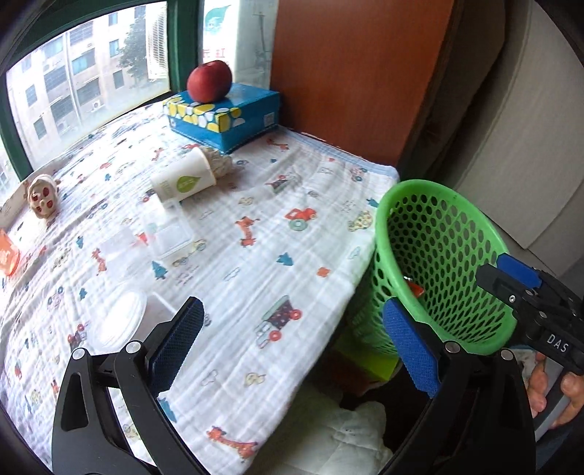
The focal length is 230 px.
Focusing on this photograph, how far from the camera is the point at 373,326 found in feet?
0.963

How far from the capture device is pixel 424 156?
606 mm

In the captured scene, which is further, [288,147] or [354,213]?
[288,147]

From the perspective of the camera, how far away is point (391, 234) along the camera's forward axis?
371mm

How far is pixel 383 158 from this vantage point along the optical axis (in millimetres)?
389

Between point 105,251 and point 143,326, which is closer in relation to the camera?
point 143,326

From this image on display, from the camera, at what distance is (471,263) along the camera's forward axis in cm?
31.3

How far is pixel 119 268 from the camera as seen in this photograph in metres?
0.228

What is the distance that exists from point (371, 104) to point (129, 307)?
1.525 feet

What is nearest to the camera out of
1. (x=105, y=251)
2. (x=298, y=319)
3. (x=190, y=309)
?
(x=190, y=309)

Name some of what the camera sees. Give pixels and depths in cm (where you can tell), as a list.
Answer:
- red apple (210, 80): 30.6 cm
- printed cloth (255, 255): 26.0 cm
- clear round lid (116, 321)
- clear plastic container (167, 233)
- blue tissue box (223, 117): 31.5 cm

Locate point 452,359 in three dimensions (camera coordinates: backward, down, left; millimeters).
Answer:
(-57, 44, -57)

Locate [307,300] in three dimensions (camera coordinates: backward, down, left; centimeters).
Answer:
(-23.0, 6.7, -1.4)

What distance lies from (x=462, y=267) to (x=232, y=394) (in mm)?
418

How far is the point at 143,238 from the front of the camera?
26.0cm

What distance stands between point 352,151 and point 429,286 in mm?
326

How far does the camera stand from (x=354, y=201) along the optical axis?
32.9 cm

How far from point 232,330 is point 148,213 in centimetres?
21.8
